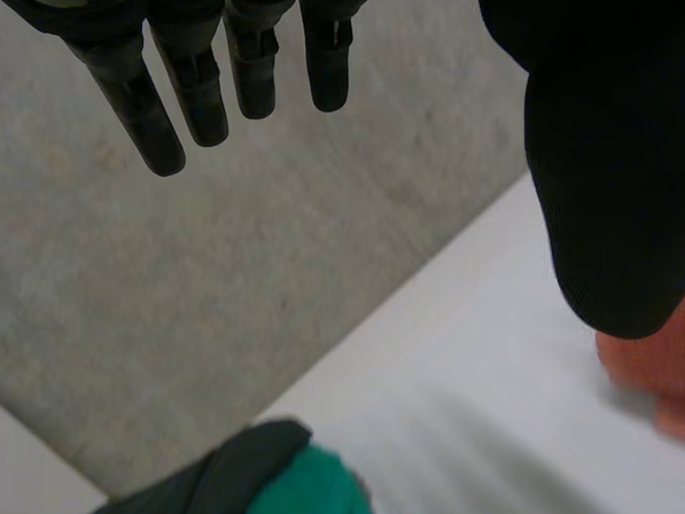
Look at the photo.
distance camera the spot at pixel x=114, y=498
Measure in centimetres. 62.0 centimeters
distance camera the spot at pixel x=242, y=326
Measure in centimetres. 64.3 centimeters
distance camera the spot at pixel x=56, y=41
Measure in centimetres. 56.3 centimeters
